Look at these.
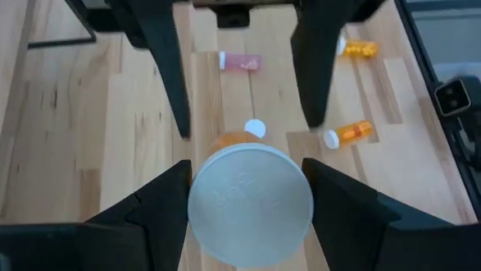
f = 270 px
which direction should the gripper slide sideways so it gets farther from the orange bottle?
left
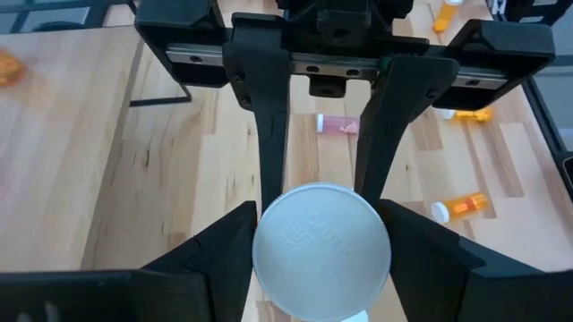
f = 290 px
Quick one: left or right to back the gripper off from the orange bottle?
right
